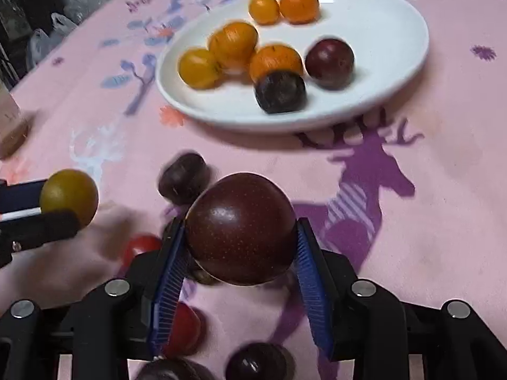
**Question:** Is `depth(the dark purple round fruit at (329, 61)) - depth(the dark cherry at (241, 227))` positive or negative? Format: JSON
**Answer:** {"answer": "positive"}

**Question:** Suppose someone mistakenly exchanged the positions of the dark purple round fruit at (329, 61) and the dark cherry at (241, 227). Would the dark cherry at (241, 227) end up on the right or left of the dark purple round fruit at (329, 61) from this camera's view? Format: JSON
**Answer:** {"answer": "right"}

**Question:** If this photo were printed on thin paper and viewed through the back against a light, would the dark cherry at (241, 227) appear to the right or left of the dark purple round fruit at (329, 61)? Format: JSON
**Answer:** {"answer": "right"}

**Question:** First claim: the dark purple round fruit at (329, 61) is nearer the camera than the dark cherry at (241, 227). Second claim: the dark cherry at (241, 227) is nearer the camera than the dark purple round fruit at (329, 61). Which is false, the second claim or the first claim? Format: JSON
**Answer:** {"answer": "the first claim"}

